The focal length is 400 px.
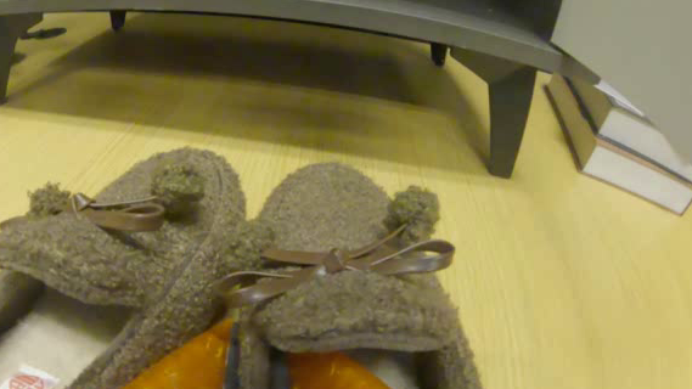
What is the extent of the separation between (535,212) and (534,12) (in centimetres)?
16.5

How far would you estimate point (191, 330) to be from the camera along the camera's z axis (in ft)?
0.390

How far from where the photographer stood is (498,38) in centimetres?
20.2

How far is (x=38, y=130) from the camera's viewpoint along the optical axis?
23.2 centimetres

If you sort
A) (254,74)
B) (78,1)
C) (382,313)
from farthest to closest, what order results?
(254,74), (78,1), (382,313)

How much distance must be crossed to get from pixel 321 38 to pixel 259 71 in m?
0.154

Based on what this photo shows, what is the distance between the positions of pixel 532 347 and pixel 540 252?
0.260 feet

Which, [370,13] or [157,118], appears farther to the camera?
[157,118]

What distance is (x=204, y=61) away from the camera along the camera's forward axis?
0.364m

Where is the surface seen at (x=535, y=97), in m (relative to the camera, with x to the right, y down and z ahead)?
(0.258, -0.134, 0.455)

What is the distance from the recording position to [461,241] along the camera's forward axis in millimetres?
234

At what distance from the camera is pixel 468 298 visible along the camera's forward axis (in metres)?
0.201

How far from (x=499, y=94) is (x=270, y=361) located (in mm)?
253

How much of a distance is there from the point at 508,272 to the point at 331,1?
0.205 m

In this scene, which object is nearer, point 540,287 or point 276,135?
point 540,287

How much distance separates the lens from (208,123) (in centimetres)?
27.8

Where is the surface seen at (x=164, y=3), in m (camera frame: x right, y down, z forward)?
(-0.099, -0.127, 0.182)

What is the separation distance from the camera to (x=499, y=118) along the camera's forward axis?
10.88 inches

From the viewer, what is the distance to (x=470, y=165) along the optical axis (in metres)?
0.299

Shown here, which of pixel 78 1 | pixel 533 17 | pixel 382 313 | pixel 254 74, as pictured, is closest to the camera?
pixel 382 313

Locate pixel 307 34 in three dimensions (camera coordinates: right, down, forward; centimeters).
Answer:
(-4.2, -24.0, 47.8)

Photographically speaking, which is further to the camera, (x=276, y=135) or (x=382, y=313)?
(x=276, y=135)

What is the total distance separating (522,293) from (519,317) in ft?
0.062
